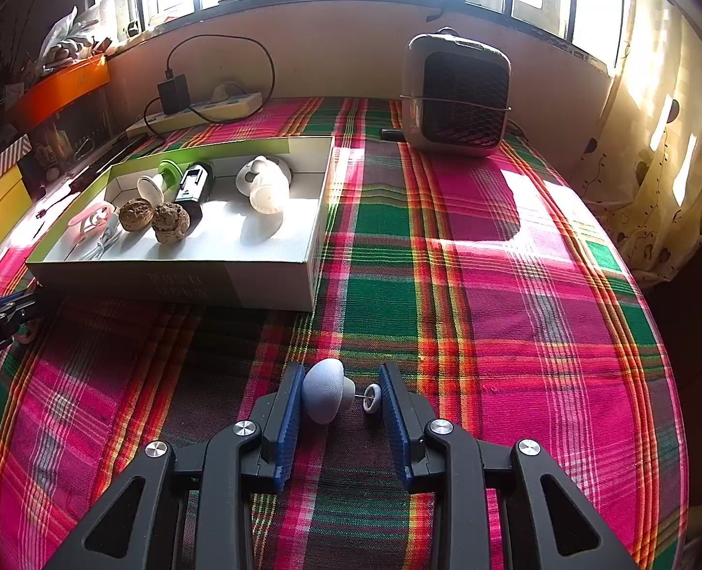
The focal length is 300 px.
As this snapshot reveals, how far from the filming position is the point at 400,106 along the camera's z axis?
1.398 ft

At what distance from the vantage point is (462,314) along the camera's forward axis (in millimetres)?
151

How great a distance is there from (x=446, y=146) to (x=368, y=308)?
21.8 cm

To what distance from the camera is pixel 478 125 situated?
0.25 meters

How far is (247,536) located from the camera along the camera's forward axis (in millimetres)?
43

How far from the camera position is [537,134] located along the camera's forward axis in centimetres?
45.4

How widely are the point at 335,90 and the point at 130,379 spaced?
0.53 meters

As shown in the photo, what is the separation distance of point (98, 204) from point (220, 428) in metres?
0.24

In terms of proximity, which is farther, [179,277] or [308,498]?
[179,277]

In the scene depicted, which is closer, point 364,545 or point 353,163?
point 364,545

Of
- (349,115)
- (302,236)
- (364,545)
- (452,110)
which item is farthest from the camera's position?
(349,115)

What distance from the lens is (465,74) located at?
0.22 meters

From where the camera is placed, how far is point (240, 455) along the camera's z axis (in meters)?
0.07

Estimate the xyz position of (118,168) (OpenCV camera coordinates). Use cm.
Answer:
(-23.9, -12.6, 22.1)

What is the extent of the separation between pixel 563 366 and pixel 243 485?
161mm

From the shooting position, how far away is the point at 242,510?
49mm

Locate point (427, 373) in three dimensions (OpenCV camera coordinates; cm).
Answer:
(3.6, 4.0, 12.9)

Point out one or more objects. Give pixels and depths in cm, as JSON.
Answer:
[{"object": "small white disc", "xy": [372, 399], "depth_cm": 11.6}]
